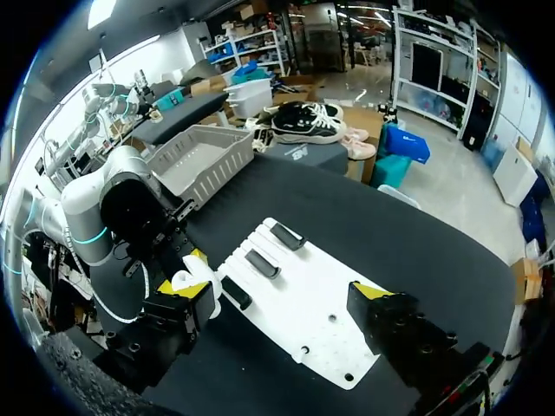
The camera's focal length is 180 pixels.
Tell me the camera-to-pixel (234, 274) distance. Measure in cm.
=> ~29.3 cm
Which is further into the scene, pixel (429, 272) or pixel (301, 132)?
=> pixel (301, 132)
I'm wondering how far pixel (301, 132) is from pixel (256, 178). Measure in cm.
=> ~33.7 cm
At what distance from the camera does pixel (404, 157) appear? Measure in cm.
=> ~99.2 cm
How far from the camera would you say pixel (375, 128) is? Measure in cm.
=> ~88.8 cm
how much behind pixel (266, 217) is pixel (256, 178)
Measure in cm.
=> ~7.4 cm
